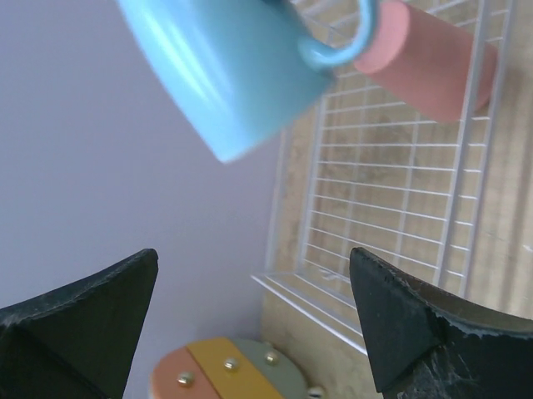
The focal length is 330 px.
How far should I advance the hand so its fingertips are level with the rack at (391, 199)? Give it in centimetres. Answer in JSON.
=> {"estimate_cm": 22.4}
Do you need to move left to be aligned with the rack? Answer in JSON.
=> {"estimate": false}
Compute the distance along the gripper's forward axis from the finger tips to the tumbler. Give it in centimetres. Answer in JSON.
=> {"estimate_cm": 18.6}
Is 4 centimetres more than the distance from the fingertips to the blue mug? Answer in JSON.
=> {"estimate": false}
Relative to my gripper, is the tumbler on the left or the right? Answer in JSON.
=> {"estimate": "right"}
